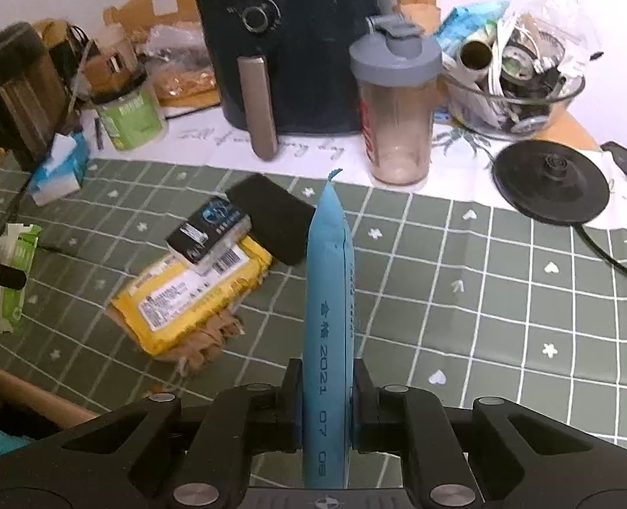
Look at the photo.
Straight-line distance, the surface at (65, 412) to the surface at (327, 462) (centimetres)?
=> 18.2 centimetres
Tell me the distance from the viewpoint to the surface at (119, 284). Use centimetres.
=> 47.3 centimetres
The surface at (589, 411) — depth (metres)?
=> 0.303 metres
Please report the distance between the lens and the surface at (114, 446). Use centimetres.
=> 7.2 centimetres
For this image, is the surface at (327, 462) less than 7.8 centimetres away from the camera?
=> nope
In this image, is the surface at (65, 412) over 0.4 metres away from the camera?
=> nope
